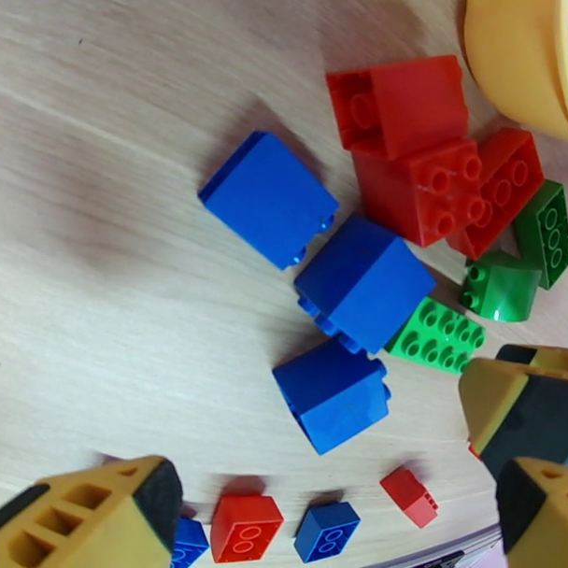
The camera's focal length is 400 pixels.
If the image were flipped top to bottom before planning, on which side, right or left, would the green brick at (x=437, y=338) appear? Answer: right
Zoomed in at the top of this image and scrolling down, which of the glossy blue plastic brick at (x=263, y=191) or the blue lego at (x=364, y=282) comes into view first? Answer: the glossy blue plastic brick
When the wrist drifts right in the image from above the green brick at (x=437, y=338), is it going away from or toward the glossy blue plastic brick at (x=263, y=191)? Answer: away from
After turning the image 90 degrees clockwise, is the glossy blue plastic brick at (x=263, y=191) above or below the blue lego at (x=364, y=282)? Answer: above
If a grayscale depth render shows close things white and distant things black, which would be whiter, the glossy blue plastic brick at (x=263, y=191) or the green brick at (x=437, y=338)? Answer: the glossy blue plastic brick
Would a stick that only spans the distance from the camera to the green brick at (x=437, y=338) be long enough to touch the glossy blue plastic brick at (x=263, y=191) from the camera? Answer: yes
